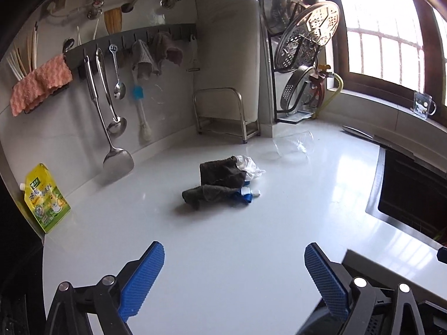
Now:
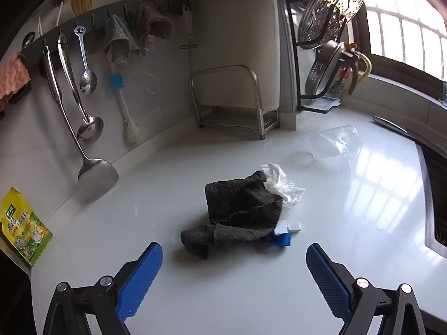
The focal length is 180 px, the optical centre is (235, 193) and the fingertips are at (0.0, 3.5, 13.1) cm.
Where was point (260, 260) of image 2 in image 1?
[232, 211]
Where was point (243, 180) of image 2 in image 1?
[222, 160]
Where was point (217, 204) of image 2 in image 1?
[206, 174]
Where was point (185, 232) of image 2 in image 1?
[185, 191]
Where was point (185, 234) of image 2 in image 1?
[185, 191]
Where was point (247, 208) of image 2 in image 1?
[224, 177]
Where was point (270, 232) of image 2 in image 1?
[237, 191]
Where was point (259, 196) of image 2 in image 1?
[232, 170]
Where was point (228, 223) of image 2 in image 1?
[212, 185]
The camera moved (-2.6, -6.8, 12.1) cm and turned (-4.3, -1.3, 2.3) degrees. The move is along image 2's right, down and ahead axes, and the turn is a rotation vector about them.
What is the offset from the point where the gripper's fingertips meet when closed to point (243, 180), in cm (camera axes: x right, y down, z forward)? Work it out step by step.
In image 1: (222, 160)
Lens distortion: small
Without the rotation = (222, 160) rotated by (4.3, 1.3, -2.3) degrees = (224, 146)
Disparity in y = 146 - 180 = -34 px
Pixels from centre = 146 - 193 = -47 px
Depth = (focal length * move down - pixels from centre * move ahead) / disparity = (180 * (-6.8) - (-47) * 12.1) / (-34) = (-1224 - (-568.7)) / (-34) = -655.3 / (-34) = 19.3 cm
Right of the camera = (x - centre x) * depth / focal length = (243 - 235) * 19.3 / 180 = 0.9 cm
Down from the camera = (y - centre y) * depth / focal length = (180 - 193) * 19.3 / 180 = -1.4 cm
Offset = (right, down, depth) - fingertips = (0.9, -1.4, 19.3) - (0.0, 3.5, 13.1) = (0.9, -4.9, 6.2) cm
Would the fingertips close on that exact spot? no
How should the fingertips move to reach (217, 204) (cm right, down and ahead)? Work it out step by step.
In image 1: (206, 174)
Lens distortion: small
Without the rotation = (206, 174) rotated by (4.3, 1.3, -2.3) degrees = (209, 161)
Disparity in y = 161 - 204 = -43 px
Pixels from centre = 161 - 193 = -32 px
Depth = (focal length * move down - pixels from centre * move ahead) / disparity = (180 * (-6.8) - (-32) * 12.1) / (-43) = (-1224 - (-387.2)) / (-43) = -836.8 / (-43) = 19.5 cm
Right of the camera = (x - centre x) * depth / focal length = (217 - 235) * 19.5 / 180 = -1.9 cm
Down from the camera = (y - centre y) * depth / focal length = (204 - 193) * 19.5 / 180 = 1.2 cm
Offset = (right, down, depth) - fingertips = (-1.9, 1.2, 19.5) - (0.0, 3.5, 13.1) = (-1.9, -2.3, 6.4) cm
Would the fingertips close on that exact spot? no
